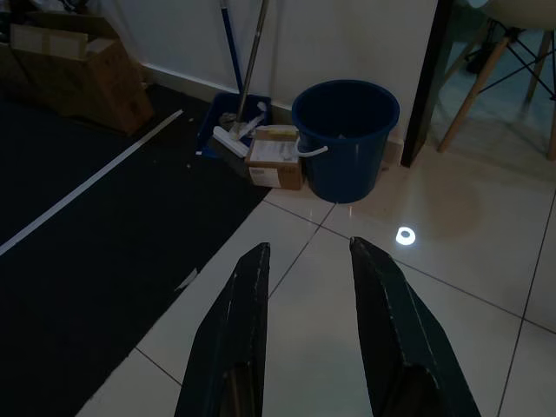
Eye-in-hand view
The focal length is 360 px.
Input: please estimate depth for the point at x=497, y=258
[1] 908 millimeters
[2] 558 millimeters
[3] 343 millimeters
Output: [1] 908 millimeters
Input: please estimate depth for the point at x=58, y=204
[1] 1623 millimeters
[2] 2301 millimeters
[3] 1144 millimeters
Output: [3] 1144 millimeters
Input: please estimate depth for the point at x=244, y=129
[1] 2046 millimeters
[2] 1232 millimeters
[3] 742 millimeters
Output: [2] 1232 millimeters
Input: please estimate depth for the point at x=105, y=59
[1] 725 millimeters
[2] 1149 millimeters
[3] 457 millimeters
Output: [2] 1149 millimeters
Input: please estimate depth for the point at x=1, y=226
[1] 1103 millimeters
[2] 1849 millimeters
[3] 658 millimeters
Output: [1] 1103 millimeters
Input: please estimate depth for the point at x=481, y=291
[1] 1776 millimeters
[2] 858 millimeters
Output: [2] 858 millimeters
